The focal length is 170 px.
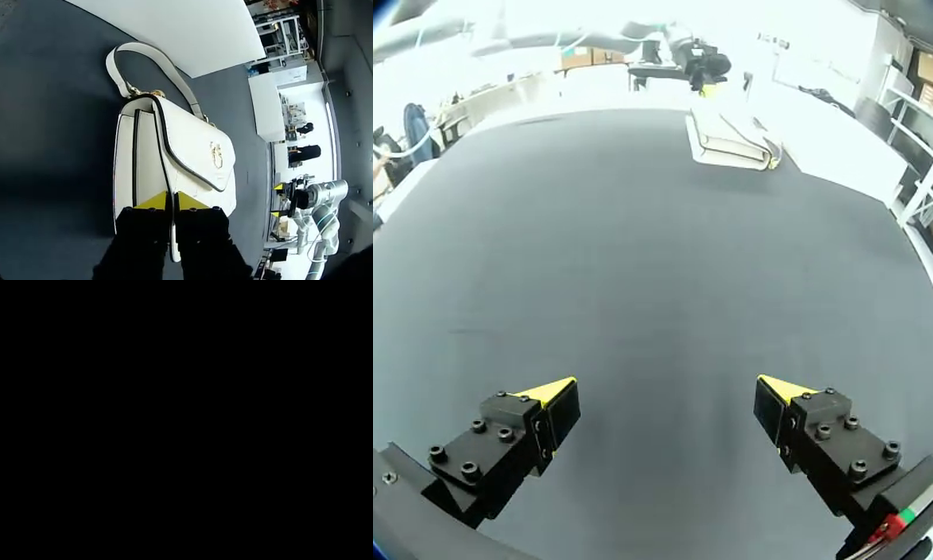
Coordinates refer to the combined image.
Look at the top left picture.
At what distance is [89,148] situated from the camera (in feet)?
0.462

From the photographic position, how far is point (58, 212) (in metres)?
0.104

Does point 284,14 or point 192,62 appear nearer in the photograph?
point 192,62

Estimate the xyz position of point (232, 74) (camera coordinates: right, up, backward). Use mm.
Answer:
(178, 244, -585)

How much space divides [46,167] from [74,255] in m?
0.089

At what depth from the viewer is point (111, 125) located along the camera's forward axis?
16.4 centimetres

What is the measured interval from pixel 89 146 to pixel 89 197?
4.9 cm

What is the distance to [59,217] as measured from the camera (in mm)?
104

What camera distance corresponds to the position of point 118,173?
0.138 metres

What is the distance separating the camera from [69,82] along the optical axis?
0.406 feet

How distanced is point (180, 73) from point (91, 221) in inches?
10.25

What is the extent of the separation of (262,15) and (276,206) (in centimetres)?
301.2

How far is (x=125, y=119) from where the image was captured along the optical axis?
14.5 centimetres

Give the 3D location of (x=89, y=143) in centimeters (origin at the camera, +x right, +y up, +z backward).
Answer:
(-9.1, -0.4, -14.1)

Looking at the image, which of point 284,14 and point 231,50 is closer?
point 231,50

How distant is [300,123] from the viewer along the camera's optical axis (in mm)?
4568

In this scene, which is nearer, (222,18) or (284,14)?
(222,18)
